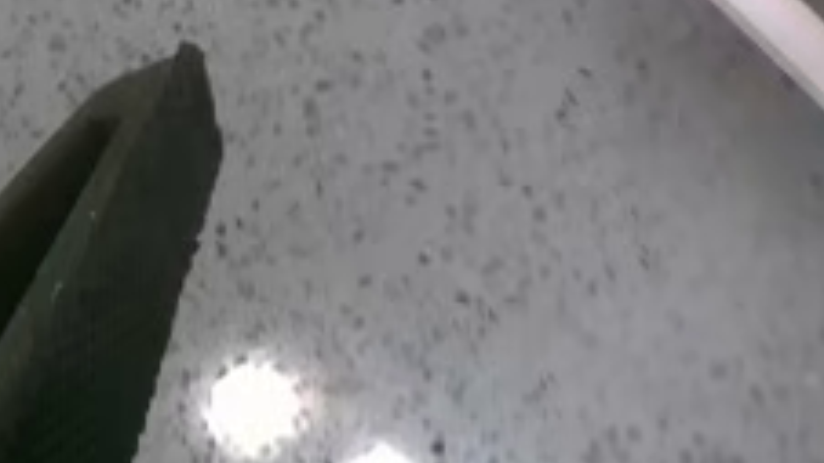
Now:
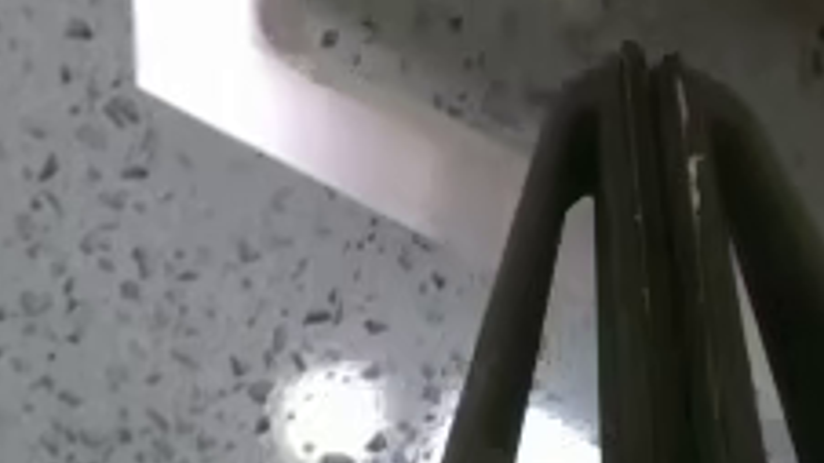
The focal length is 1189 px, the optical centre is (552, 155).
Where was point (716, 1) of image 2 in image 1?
out of view
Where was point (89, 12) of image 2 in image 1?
out of view
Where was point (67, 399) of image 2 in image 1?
out of view
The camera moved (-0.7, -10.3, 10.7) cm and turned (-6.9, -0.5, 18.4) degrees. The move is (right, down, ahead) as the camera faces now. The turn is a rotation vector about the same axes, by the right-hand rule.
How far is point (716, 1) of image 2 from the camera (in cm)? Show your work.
Same point in image 1: out of view, so can't triangulate
Depth by eye ≈ 17.3 cm
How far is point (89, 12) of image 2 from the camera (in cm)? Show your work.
Same point in image 1: out of view, so can't triangulate
Depth by eye ≈ 18.1 cm
